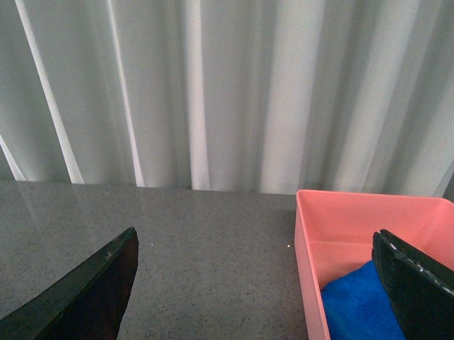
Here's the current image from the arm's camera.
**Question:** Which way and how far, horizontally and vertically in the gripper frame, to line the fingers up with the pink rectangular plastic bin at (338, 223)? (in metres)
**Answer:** right by 0.189 m and down by 0.259 m

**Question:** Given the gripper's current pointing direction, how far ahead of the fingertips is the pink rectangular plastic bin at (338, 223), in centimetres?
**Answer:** 31.5 cm

